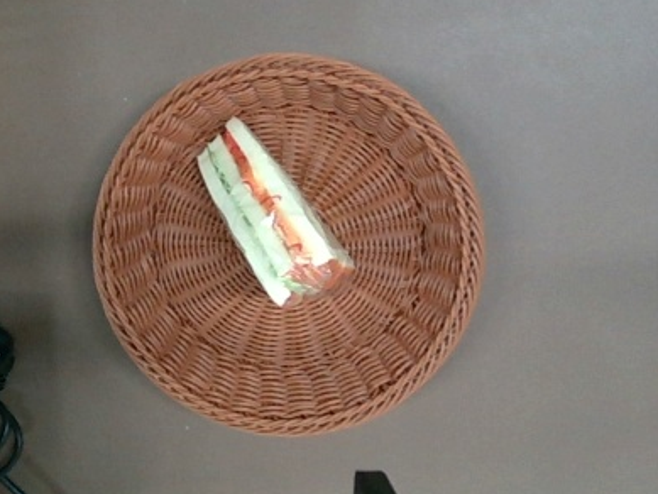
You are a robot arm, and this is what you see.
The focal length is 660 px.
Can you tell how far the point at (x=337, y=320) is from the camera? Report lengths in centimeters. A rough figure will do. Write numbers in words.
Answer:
fifty-five centimetres
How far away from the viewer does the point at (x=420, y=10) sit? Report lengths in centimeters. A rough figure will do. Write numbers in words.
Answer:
fifty-one centimetres
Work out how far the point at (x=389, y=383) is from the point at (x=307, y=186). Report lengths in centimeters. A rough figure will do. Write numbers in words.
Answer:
seventeen centimetres
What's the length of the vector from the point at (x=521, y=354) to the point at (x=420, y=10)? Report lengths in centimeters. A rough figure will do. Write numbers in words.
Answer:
twenty-nine centimetres
